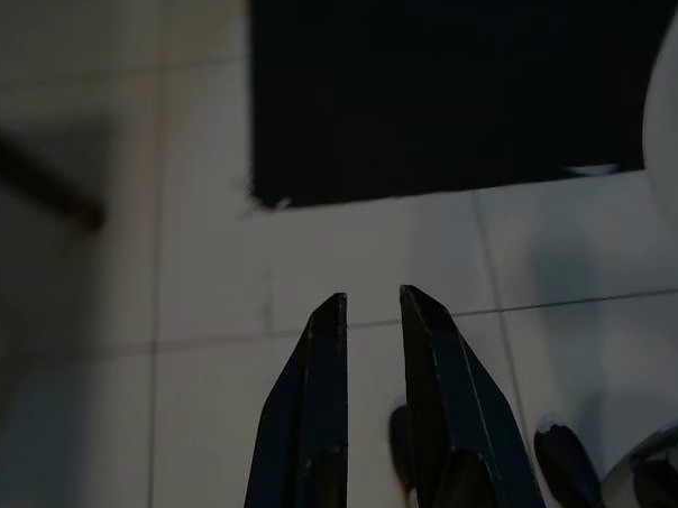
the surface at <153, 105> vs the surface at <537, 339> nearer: the surface at <537, 339>
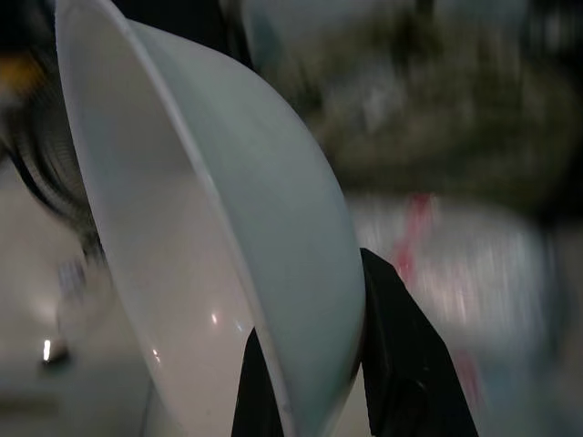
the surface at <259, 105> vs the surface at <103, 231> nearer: the surface at <259, 105>
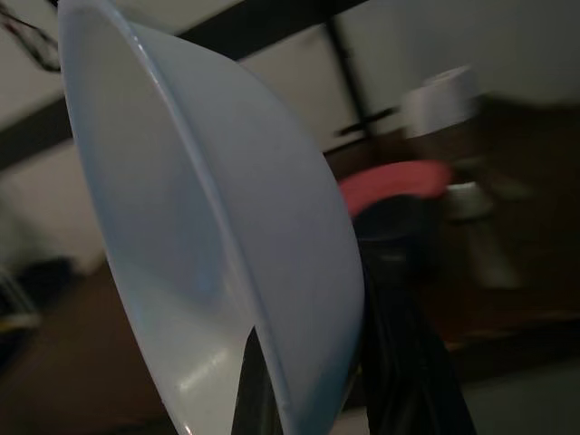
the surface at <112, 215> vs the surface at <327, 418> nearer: the surface at <327, 418>
